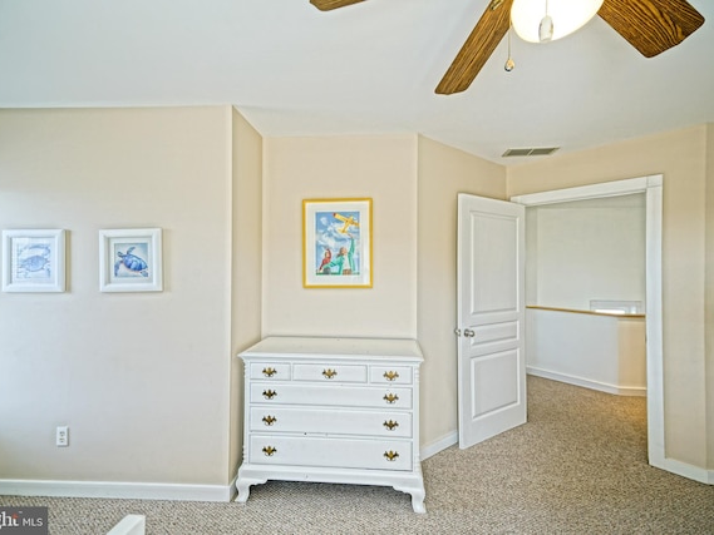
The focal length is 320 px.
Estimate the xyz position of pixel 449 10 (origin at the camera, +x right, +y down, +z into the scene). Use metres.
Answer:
(0.38, -1.04, 1.28)

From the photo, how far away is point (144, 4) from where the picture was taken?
129 centimetres

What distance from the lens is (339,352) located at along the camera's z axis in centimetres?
200

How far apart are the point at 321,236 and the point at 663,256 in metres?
2.52

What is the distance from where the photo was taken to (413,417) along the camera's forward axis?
189 cm

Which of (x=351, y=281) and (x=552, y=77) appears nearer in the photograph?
(x=552, y=77)

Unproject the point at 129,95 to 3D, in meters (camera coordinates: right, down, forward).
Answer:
(-1.37, -1.04, 1.95)

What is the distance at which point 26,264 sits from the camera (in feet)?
6.70

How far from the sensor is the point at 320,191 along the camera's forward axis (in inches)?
97.4

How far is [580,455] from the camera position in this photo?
2416mm

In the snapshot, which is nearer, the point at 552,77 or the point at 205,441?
the point at 552,77

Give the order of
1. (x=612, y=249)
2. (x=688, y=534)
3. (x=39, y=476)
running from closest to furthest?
(x=688, y=534)
(x=39, y=476)
(x=612, y=249)

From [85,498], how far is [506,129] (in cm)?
372

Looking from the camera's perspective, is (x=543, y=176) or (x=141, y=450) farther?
(x=543, y=176)

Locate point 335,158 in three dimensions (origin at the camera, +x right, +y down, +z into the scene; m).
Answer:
(-0.16, -0.84, 2.46)

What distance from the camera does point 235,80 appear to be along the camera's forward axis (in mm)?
1789

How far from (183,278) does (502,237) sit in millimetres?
2540

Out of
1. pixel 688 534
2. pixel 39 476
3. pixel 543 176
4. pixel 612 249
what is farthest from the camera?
pixel 612 249

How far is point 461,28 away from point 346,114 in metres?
0.93

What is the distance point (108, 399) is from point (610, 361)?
4894mm

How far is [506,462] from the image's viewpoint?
7.67ft

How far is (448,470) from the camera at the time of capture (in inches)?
88.7

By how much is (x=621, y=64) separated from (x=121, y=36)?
7.97 ft
